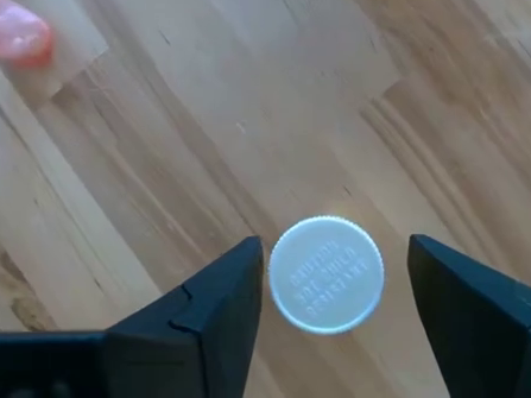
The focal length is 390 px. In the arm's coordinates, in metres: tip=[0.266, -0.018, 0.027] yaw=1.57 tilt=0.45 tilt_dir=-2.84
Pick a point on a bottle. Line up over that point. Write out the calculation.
Bottle: at (328, 272)
Going straight down, the gripper lands at: (342, 251)
Error right in the image ~ -0.002 m
Error up in the image ~ -0.002 m
Image right, in the arm's axes = (cos(yaw), sin(yaw)) = (cos(1.57), sin(1.57)) = (0.001, 1.000)
Image up, in the arm's axes = (-sin(yaw), cos(yaw)) = (-1.000, 0.001)
Move = error right * image right + error up * image up = -0.002 * (0.001, 1.000) + (-0.002) * (-1.000, 0.001) = (0.002, -0.002) m
New position = tip + move = (0.266, -0.018) + (0.002, -0.002) = (0.268, -0.020) m
Distance to move = sqrt(0.002**2 + (-0.002)**2) = 0.003 m
Already lined up (within 0.02 m)? 0.003 < 0.02, so yes
